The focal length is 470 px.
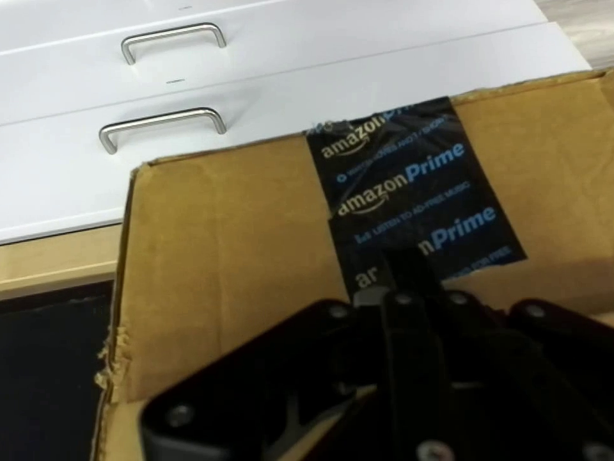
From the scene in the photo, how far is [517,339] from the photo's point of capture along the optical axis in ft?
0.330

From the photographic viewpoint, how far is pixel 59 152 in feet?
1.500

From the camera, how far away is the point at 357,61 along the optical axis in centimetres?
47.7

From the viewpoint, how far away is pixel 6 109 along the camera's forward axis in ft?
1.675

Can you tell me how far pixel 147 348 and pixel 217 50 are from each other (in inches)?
17.20

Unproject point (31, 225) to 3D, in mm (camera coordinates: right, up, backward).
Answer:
(-235, 5, -407)

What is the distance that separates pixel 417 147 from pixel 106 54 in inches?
18.97

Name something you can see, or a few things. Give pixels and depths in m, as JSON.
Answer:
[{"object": "black printed tape", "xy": [405, 186], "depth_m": 0.182}, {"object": "wooden counter", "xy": [2, 268], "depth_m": 0.382}]

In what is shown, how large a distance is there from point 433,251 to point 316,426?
0.079m

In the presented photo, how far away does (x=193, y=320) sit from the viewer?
16.4cm

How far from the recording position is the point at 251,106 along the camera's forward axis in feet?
1.504

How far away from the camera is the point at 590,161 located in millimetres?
177

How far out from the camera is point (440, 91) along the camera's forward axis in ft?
1.426

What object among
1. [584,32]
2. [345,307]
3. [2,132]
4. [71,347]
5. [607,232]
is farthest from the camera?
[584,32]

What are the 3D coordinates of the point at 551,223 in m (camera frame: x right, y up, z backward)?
(0.088, 0.003, -0.166)

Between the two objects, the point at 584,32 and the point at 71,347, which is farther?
the point at 584,32

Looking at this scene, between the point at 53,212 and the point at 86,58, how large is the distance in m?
0.232

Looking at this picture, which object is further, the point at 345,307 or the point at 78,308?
the point at 78,308
